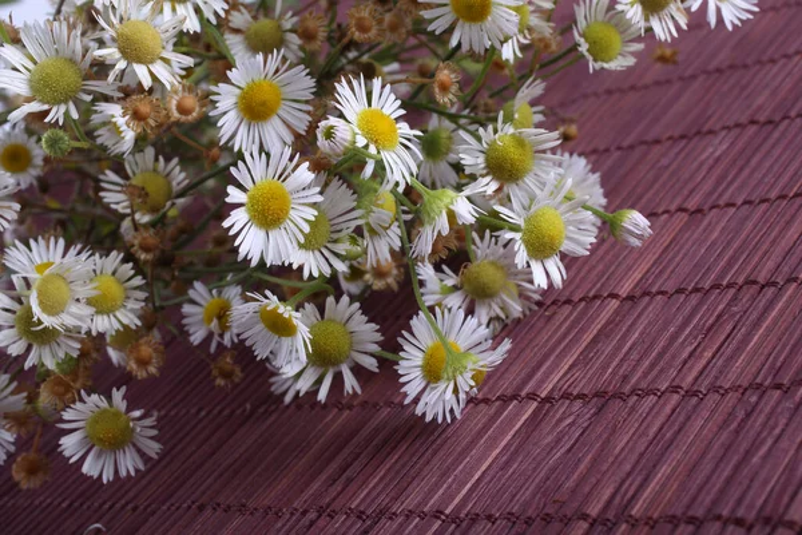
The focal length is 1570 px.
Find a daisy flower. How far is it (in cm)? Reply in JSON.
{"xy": [272, 206], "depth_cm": 24.2}
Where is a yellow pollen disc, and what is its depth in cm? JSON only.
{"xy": [543, 233], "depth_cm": 24.9}
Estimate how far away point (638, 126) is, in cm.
29.6
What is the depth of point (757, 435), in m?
0.215
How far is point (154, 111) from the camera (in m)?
0.253
